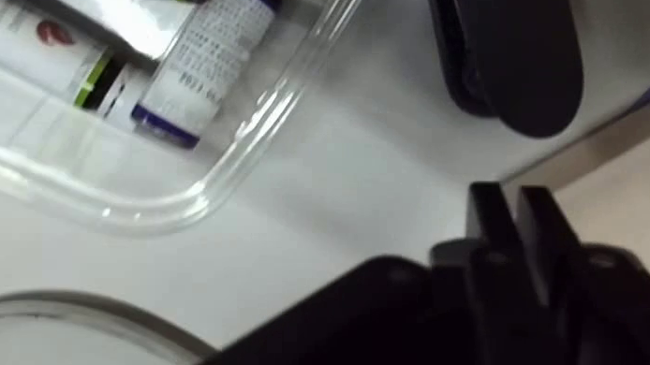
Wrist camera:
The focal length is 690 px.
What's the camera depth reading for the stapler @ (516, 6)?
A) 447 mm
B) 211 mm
B) 211 mm
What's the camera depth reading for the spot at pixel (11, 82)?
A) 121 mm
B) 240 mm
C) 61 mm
B) 240 mm
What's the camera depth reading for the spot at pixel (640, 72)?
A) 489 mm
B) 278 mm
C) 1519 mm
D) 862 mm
B) 278 mm
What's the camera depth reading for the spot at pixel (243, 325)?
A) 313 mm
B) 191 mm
A) 313 mm
